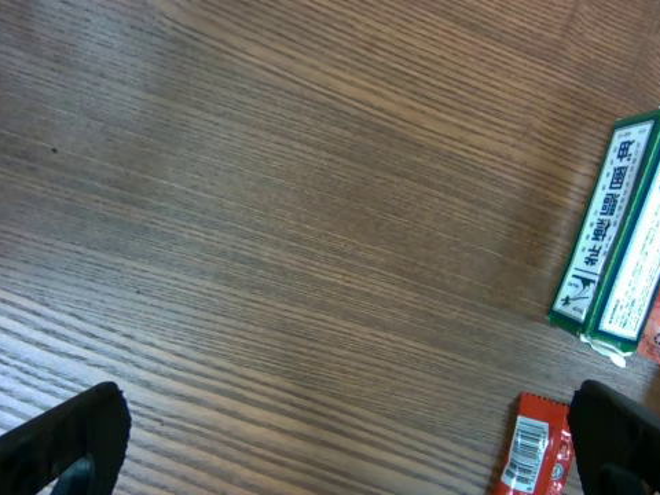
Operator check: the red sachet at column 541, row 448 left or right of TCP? Pretty sure it's right.
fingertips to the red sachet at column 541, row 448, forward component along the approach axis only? 7.2 cm forward.
